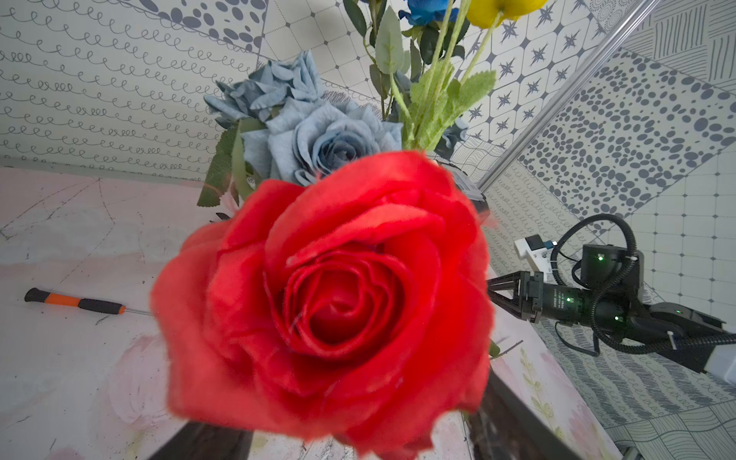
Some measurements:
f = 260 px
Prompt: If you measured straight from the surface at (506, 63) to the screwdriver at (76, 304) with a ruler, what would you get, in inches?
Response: They're about 35.3 in apart.

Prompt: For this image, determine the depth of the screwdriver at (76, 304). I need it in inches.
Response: Depth: 12.7 in.

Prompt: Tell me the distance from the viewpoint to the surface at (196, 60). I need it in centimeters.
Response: The surface at (196, 60) sits about 41.4 cm away.

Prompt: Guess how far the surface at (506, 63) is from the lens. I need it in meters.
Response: Depth: 0.627 m.

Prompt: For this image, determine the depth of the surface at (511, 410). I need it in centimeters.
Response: Approximately 6.7 cm.

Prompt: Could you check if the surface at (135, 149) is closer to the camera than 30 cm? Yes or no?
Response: No.

